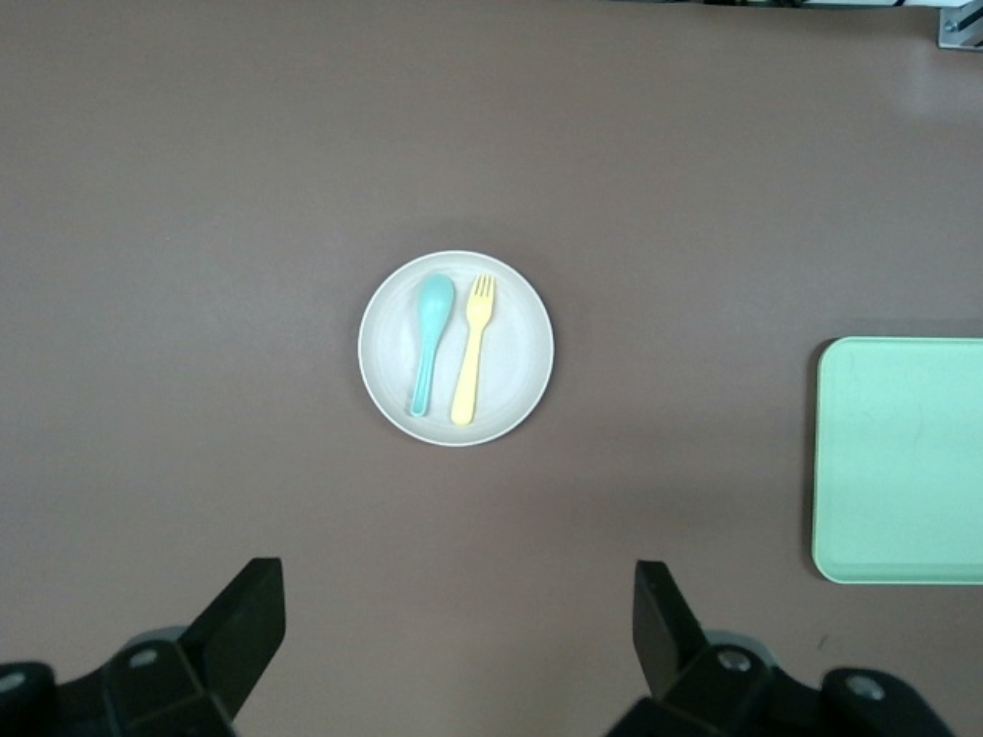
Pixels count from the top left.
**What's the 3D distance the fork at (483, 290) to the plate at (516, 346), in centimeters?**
It's about 6.7cm.

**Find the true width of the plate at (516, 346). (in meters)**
Best guess: 0.200m.

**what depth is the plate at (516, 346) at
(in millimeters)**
Roughly 624mm.

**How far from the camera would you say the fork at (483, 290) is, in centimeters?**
Roughly 61.6cm from the viewpoint.

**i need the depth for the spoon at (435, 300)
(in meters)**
It's roughly 0.607m from the lens.

